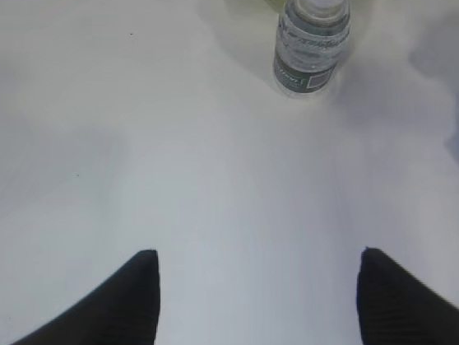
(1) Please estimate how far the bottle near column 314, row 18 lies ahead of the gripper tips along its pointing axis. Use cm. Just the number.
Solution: 21.0
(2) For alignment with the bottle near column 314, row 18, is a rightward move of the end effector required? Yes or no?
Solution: yes
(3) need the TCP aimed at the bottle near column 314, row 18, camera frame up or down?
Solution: up
